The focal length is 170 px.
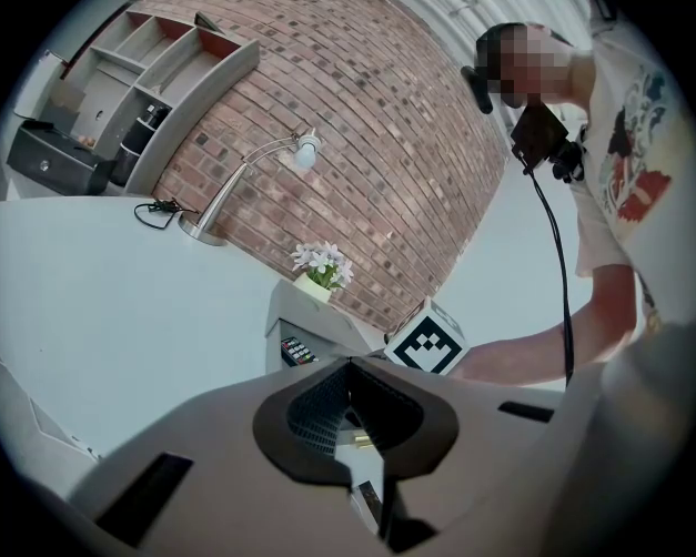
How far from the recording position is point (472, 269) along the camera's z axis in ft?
2.88

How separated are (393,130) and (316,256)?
649mm

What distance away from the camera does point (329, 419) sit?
0.08 m

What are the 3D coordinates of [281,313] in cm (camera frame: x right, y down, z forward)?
(-10.9, 5.8, 26.1)

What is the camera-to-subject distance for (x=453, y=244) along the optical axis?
35.63 inches

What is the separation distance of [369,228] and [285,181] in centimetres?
36.8

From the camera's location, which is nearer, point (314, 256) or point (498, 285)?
point (314, 256)

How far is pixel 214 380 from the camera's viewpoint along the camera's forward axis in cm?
13.1

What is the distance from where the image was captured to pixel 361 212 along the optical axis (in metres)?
0.65

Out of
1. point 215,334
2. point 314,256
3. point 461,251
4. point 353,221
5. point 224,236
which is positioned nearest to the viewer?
point 215,334

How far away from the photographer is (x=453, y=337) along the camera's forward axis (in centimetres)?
14.4

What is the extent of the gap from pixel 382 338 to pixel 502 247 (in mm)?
890

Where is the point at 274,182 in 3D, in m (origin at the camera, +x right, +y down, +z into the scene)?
(-0.250, -0.328, 0.498)

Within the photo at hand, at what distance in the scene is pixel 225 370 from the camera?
150mm

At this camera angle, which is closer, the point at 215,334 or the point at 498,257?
the point at 215,334

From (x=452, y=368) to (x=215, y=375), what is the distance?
10.15 inches

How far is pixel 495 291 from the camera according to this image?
731 mm

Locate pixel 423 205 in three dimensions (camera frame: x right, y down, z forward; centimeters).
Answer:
(36.8, -35.5, 73.8)

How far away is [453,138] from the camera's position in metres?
0.67

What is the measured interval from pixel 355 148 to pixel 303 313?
0.62 meters

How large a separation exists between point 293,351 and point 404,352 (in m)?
0.17

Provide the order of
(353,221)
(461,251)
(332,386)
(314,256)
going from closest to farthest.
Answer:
1. (332,386)
2. (314,256)
3. (353,221)
4. (461,251)

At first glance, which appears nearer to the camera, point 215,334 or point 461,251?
point 215,334
